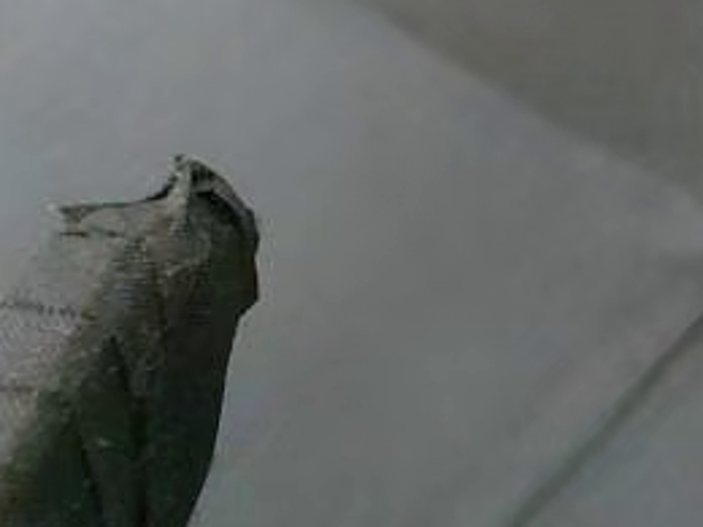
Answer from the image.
Distance of pixel (439,39) from the lens (millimetres)?
268 mm
Distance, pixel (198,128) to pixel (128,339) (millimetres)?
190 mm
Give me the depth of pixel (128,339). [millimetres]
80 mm
What depth would a depth sensor at the camera report for pixel (198,128) (millimetres)?
266 mm
What distance is pixel (463,179) from the camera at (millimetres)?
240 mm
Distance of pixel (439,39) relative to pixel (542,452) (millimetres)?
114 mm
Pixel (463,355) is how far from the camera (millimetres)?
214 mm
